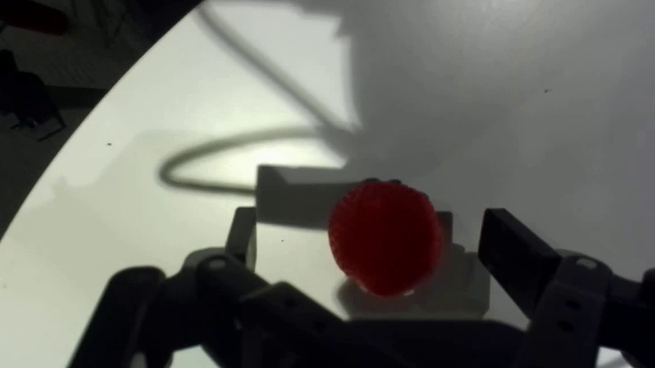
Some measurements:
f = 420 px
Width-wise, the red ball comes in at 46 mm.
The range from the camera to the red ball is 159 mm.
